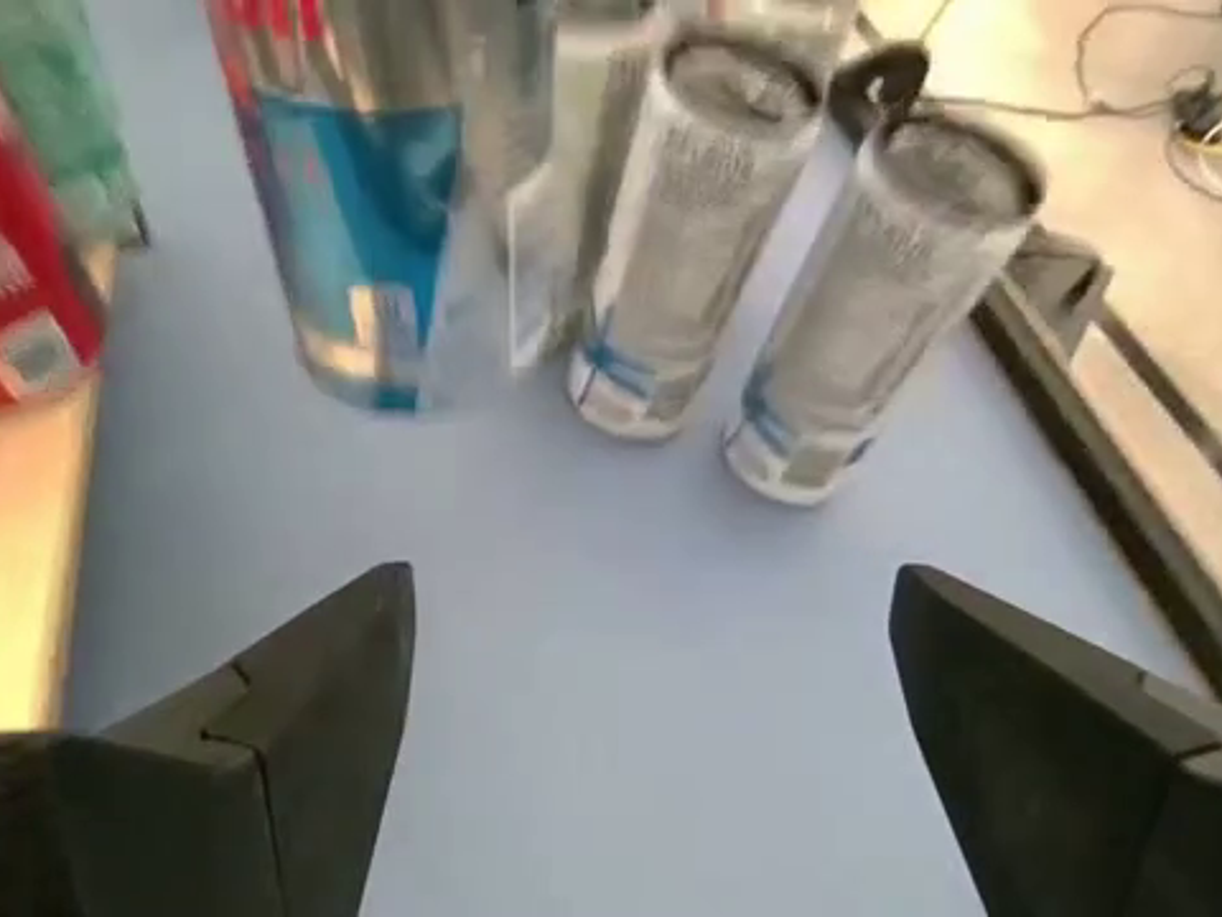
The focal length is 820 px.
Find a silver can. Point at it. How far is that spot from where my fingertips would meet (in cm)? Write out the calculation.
Where the fingertips would meet: at (670, 599), depth: about 10.9 cm
Silver can: at (943, 192), depth: about 23.9 cm
Ahead = object depth - fingertip depth = 23.9 - 10.9 = 13.0 cm
Right of the fingertips: about 9.3 cm
Down from the fingertips: about -9.7 cm
Distance = sqrt(ahead^2 + right^2 + down^2) = sqrt(13.0^2 + 9.3^2 + (-9.7)^2) = 18.7 cm
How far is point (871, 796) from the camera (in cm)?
29.0
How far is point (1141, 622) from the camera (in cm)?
34.9
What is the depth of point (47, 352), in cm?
26.0
